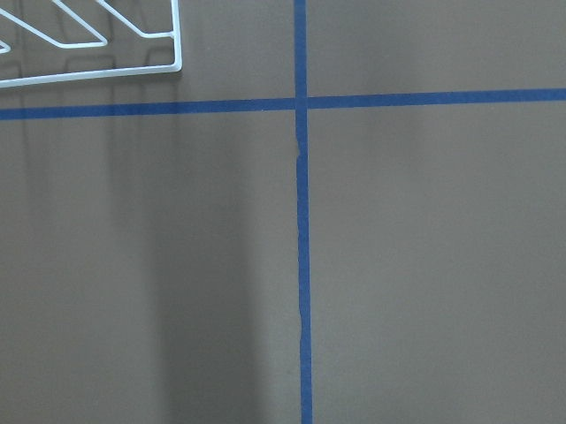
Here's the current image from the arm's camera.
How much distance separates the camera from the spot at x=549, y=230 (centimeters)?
33.8 centimeters
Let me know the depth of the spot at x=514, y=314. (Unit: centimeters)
34.3 centimeters
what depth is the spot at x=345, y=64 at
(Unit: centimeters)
33.9 centimeters
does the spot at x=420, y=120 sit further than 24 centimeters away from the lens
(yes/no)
yes
